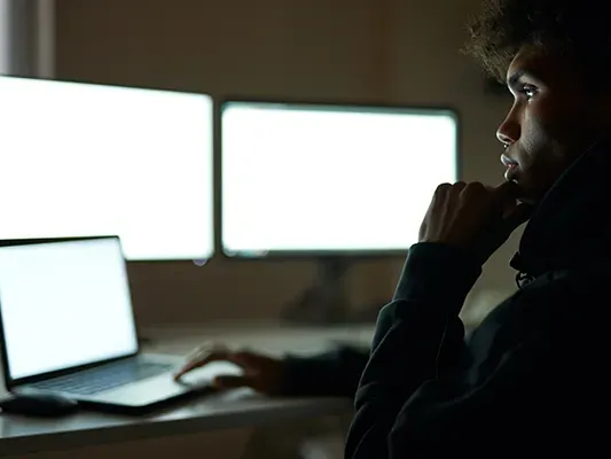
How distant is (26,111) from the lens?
141 cm

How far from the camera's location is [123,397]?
3.66 ft

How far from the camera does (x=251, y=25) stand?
195 centimetres

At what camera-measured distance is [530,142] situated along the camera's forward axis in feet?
2.84

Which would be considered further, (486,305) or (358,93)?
(358,93)

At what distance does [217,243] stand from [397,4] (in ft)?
2.88

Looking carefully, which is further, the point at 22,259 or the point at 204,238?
the point at 204,238

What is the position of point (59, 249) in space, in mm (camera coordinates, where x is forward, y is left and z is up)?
(1312, 396, -32)

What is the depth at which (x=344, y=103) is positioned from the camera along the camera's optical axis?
5.66 feet

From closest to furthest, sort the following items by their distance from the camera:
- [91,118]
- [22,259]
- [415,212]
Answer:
[22,259], [91,118], [415,212]

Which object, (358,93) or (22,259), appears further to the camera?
(358,93)

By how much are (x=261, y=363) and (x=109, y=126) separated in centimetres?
57

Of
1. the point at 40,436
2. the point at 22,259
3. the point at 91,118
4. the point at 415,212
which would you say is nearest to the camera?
the point at 40,436

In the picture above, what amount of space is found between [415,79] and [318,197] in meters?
0.58

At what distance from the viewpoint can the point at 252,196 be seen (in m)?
1.67

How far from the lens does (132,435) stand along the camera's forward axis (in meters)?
1.03

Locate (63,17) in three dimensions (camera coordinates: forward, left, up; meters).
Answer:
(1.75, 0.52, 0.45)

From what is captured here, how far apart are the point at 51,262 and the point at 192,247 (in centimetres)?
38

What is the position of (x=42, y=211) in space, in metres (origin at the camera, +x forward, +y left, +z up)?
(1.43, 0.46, 0.03)

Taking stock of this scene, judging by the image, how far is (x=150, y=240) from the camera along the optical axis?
1.57 meters

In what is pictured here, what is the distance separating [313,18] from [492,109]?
19.8 inches

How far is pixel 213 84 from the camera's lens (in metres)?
1.90

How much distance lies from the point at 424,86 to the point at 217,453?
1051mm
